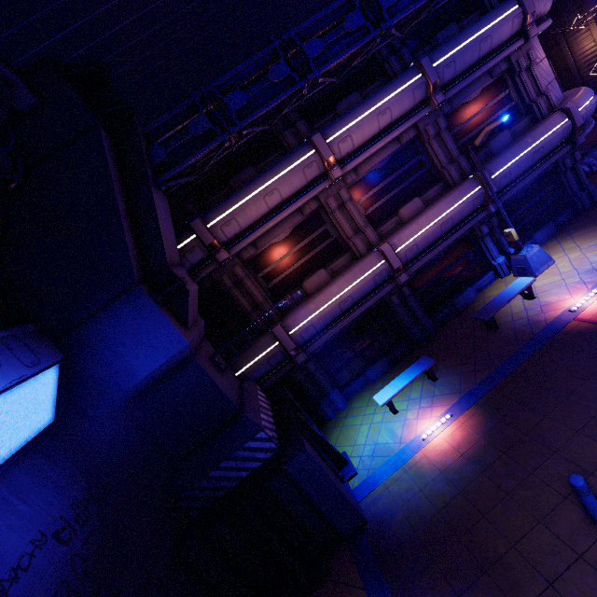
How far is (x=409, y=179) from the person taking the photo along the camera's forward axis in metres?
12.5

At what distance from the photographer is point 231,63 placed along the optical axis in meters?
9.88

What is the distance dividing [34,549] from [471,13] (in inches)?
810

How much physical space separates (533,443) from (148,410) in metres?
9.22

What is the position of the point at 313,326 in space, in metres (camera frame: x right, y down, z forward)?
(0.57, 1.06, 11.11)

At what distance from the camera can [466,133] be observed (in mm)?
12789

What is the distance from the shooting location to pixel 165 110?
385 inches

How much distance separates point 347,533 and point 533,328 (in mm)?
8497

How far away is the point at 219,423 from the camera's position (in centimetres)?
776

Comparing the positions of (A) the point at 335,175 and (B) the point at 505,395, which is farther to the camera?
(A) the point at 335,175

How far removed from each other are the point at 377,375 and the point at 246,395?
20.4 feet

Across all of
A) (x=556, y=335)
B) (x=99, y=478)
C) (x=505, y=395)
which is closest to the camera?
(x=99, y=478)

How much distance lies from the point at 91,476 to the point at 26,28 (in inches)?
341

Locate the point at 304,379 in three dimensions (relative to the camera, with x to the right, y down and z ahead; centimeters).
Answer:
(25, 328, 1212)

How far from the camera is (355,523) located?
7.77 meters

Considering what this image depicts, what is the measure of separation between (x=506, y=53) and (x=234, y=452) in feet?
56.4

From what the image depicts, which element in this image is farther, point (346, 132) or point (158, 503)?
point (346, 132)

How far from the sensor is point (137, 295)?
668cm

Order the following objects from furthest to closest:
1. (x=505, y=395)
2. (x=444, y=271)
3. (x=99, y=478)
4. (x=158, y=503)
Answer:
(x=444, y=271), (x=505, y=395), (x=158, y=503), (x=99, y=478)

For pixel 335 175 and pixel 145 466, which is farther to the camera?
pixel 335 175

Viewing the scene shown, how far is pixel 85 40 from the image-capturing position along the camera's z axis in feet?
19.9

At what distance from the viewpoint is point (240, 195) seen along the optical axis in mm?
10156

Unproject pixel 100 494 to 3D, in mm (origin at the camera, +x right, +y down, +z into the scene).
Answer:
(-4202, 4163, 6328)
